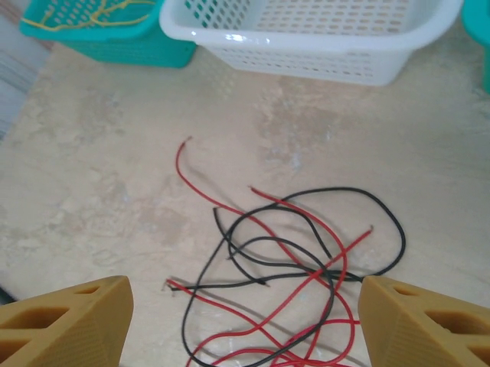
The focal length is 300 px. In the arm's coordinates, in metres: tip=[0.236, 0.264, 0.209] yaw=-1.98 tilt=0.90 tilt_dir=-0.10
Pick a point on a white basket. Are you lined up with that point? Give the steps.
White basket: pixel (306, 42)
Where the gripper would land if it went straight down: (327, 297)
Gap right in the picture ≈ 0.016 m (measured in the arm's xy plane; from this camera angle, the point appears left of the landing spot)
Gap up in the picture ≈ 0.182 m
Picture right, in the arm's axes = (cos(yaw), sin(yaw)) = (cos(-1.98), sin(-1.98)) = (-0.398, -0.917)
Picture up, in the arm's axes = (-sin(yaw), cos(yaw)) = (0.917, -0.398)
Move = gap right * picture right + gap up * picture up = 0.016 * (-0.398, -0.917) + 0.182 * (0.917, -0.398) = (0.161, -0.087) m
Goal = tip + move = (0.236, 0.264) + (0.161, -0.087) = (0.397, 0.177) m
Distance to move = sqrt(0.161^2 + (-0.087)^2) = 0.183 m
Lined up (within 0.02 m)? 0.183 >= 0.02, so no
